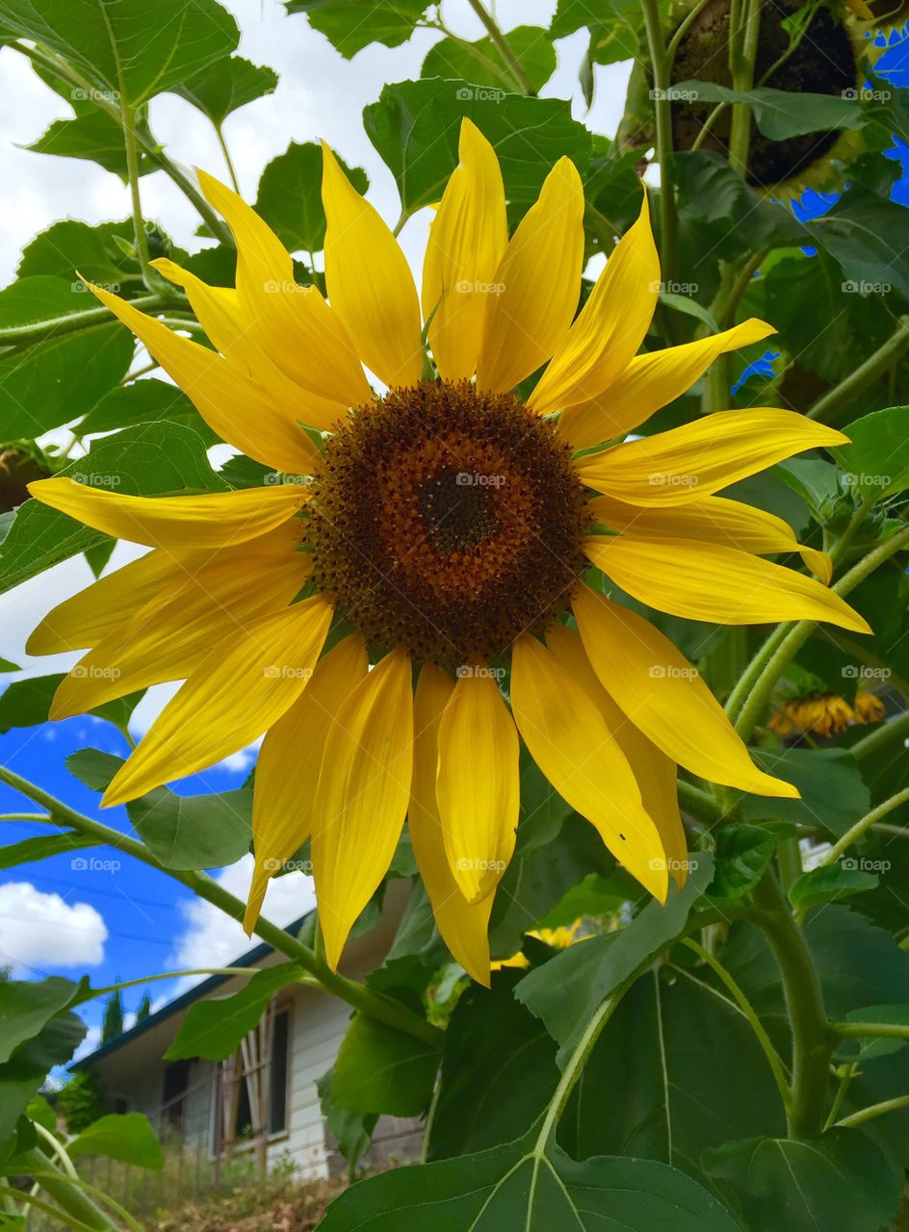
At its longest, the yellow petal @ (362, 796) measures roughly 8.8 centimeters.
In reality, the yellow petal @ (362, 796) is 2.5 centimeters wide.
For the sunflower center disk @ (446, 523), the width is 8.2 centimeters.
